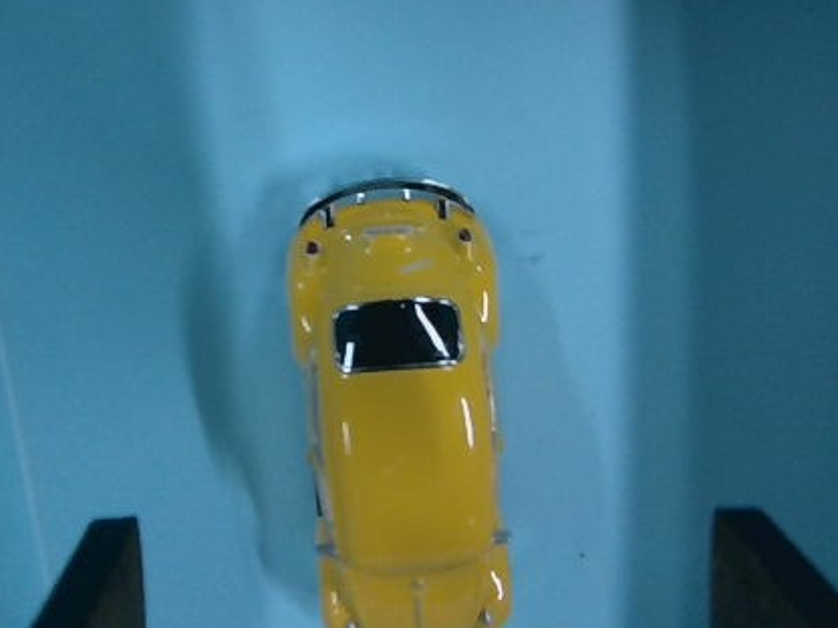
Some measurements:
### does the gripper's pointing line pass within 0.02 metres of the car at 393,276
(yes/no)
no

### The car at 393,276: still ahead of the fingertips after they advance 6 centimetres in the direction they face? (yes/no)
no

